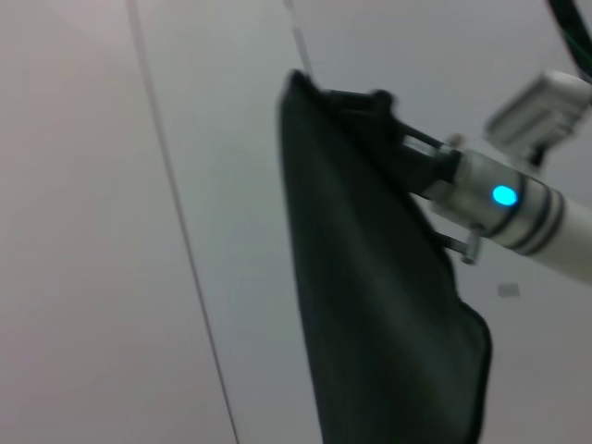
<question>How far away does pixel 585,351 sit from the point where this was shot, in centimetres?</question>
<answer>71.3 cm from the camera.</answer>
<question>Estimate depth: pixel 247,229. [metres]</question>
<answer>The camera is 0.704 m from pixel 247,229.</answer>
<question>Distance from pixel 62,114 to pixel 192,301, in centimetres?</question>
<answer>It comes to 23.1 cm.</answer>
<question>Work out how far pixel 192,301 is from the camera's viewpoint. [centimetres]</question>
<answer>Somewhere near 59.9 cm.</answer>
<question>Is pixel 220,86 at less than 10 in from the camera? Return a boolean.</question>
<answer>False</answer>
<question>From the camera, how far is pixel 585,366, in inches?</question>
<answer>It's roughly 28.1 in from the lens.</answer>
